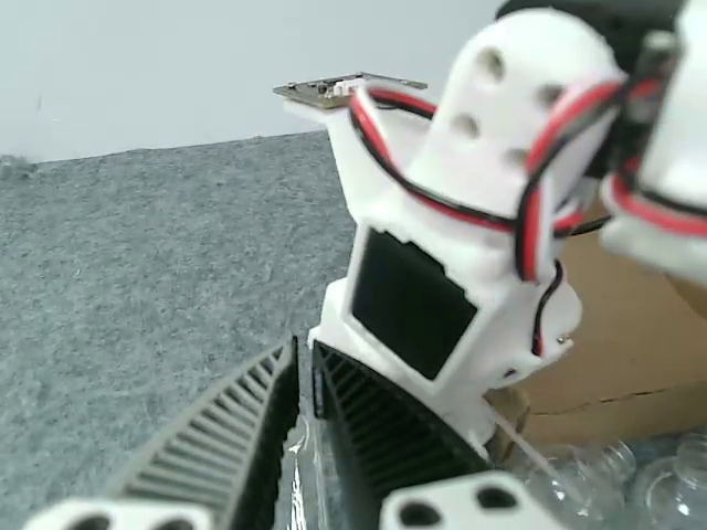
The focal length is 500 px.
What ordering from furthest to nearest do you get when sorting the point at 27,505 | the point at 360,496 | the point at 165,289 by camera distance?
the point at 165,289 > the point at 27,505 > the point at 360,496

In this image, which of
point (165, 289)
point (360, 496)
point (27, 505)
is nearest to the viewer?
point (360, 496)

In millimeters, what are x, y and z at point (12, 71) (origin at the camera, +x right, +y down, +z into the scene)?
(-333, -195, 487)

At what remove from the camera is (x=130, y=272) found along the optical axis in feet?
1.31

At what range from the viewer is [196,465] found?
87 millimetres

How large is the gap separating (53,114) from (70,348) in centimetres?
30.2

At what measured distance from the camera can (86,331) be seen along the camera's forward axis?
1.191 feet

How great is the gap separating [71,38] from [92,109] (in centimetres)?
7.7

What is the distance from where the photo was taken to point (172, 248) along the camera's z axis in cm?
41.9

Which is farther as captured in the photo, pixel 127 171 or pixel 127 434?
pixel 127 171

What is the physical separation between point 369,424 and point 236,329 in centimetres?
27.2

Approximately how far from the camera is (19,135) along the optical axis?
0.54 meters

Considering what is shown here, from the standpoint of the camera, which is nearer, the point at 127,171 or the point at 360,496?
the point at 360,496

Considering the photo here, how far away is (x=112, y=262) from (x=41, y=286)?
0.06m

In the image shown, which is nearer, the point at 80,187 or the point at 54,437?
the point at 54,437

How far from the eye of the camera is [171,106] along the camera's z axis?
546mm

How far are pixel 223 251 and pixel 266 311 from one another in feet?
0.27

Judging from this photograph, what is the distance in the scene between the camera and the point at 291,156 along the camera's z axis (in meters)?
0.51

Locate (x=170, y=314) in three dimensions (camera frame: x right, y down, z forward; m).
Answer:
(-0.135, 0.033, 0.369)

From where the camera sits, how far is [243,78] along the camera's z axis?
1.763ft

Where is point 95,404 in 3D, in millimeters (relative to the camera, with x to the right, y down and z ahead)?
(-165, 87, 321)

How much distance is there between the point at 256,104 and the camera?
0.56 m

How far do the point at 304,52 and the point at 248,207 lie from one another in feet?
0.62
